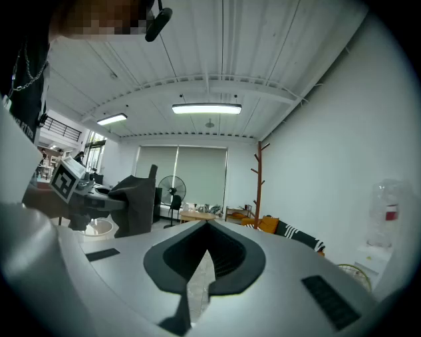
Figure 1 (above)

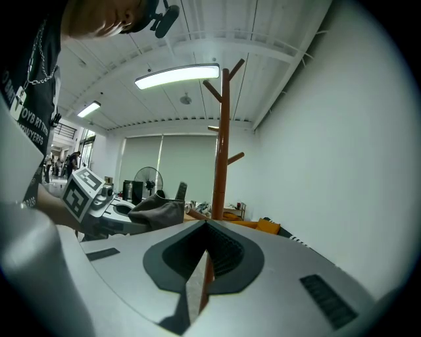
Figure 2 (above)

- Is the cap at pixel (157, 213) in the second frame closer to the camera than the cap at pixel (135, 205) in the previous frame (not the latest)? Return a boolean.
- True
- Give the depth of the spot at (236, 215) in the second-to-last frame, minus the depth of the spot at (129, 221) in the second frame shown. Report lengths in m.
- 2.42 m
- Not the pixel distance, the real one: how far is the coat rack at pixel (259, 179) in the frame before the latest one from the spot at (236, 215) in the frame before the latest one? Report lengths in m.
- 2.12 m
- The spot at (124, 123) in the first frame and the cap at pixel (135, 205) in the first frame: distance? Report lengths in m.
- 3.81 m
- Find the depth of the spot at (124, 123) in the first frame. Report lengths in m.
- 2.53 m
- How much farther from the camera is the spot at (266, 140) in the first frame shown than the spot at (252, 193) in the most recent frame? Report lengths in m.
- 0.43 m
